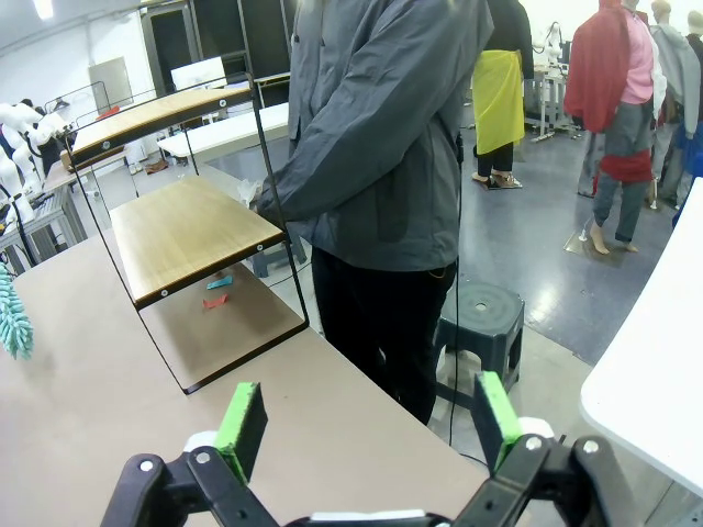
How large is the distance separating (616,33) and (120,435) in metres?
2.34

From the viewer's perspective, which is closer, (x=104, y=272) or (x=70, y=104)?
(x=104, y=272)

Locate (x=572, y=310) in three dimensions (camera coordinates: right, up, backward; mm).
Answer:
(1068, -167, -1701)

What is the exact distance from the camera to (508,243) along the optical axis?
228.2cm

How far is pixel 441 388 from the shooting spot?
132.6 centimetres

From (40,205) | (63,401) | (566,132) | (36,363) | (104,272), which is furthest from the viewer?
(566,132)

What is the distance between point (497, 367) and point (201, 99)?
3.781 ft

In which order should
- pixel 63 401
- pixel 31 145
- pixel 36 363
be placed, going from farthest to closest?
pixel 31 145 → pixel 36 363 → pixel 63 401

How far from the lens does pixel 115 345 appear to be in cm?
59.3

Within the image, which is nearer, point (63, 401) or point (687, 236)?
point (63, 401)

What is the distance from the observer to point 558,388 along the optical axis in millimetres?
1359

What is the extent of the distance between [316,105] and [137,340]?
1.638ft

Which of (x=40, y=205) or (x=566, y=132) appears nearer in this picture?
(x=40, y=205)

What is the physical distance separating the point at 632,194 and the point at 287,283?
2070 mm

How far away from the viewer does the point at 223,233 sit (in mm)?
513

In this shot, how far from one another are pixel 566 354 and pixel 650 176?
1186mm

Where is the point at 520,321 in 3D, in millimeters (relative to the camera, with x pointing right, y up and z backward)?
(590, -160, -1294)

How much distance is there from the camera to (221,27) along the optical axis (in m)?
5.42

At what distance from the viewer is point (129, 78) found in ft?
15.72

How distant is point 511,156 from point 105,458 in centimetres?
331.0

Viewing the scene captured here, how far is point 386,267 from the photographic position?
0.69 meters

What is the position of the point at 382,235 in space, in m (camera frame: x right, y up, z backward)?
(0.053, 0.068, -0.664)

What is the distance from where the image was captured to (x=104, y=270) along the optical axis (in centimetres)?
82.2
